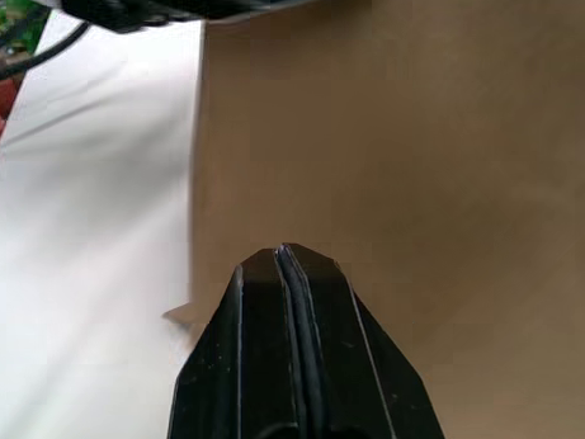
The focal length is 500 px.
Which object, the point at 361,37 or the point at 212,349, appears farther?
the point at 361,37

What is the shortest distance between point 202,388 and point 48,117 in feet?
0.950

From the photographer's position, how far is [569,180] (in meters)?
0.094

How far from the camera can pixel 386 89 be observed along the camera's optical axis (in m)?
0.099

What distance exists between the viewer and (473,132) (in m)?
0.096

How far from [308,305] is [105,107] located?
0.899ft

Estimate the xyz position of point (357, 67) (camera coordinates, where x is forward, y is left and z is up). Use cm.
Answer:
(9.9, -1.2, 2.9)

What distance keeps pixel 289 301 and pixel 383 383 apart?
0.67 inches

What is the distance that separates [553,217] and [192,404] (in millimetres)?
75

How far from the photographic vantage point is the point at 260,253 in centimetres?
8.5

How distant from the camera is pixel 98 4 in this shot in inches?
4.69

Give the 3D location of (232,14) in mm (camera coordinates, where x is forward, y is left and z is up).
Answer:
(99, 12, 41)

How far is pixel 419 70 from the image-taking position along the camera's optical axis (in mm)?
96

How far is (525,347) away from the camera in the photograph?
11.1cm

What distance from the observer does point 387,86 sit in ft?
0.323

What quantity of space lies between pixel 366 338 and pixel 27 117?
302 millimetres

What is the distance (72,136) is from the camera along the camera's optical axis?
282 mm

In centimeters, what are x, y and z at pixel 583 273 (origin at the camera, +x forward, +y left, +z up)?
(10.1, -5.5, -1.0)

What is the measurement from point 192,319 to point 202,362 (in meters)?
0.106
